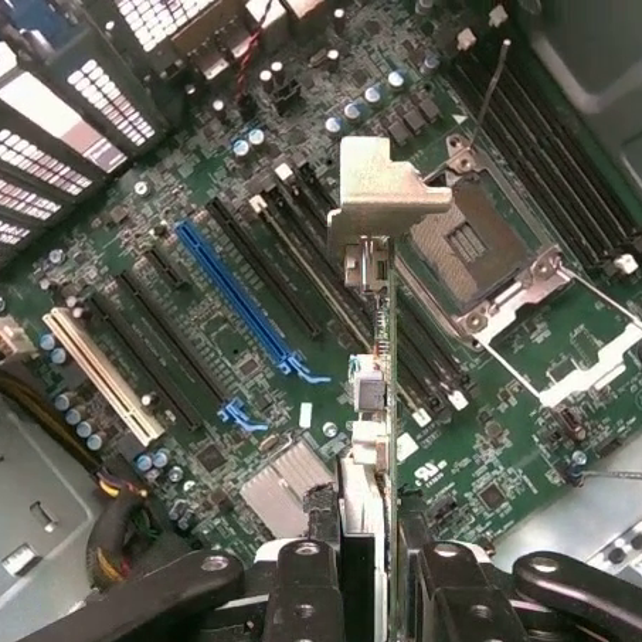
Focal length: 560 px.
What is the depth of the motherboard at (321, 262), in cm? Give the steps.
Actual span ~ 29.7 cm
Opposite edges: (182, 93), (528, 513)
Span in the image = sqrt((528 - 182)**2 + (513 - 93)**2) = 544 px
Distance = focal length * actual span / span in the image = 560 * 29.7 / 544 = 30.6 cm
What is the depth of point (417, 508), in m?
0.140
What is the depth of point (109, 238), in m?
0.299
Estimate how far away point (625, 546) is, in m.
0.330
